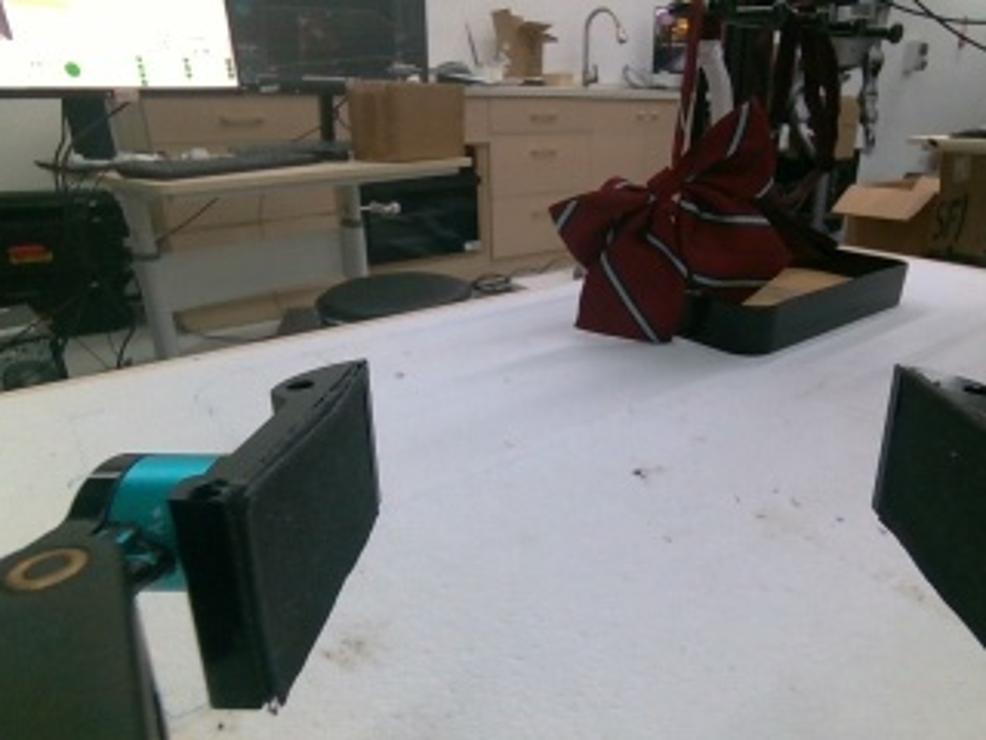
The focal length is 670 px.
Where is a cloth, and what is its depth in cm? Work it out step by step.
Location: (667, 238)
Opposite edges: (582, 289), (773, 187)
Apparent size = sqrt((773 - 582)^2 + (289 - 187)^2) = 217 px
Physical size: about 12.5 cm
Depth = focal length * physical size / apparent size = 670 * 12.5 / 217 = 38.6 cm
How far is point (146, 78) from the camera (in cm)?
142.5
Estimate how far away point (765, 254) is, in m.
0.402
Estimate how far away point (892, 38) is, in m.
0.467
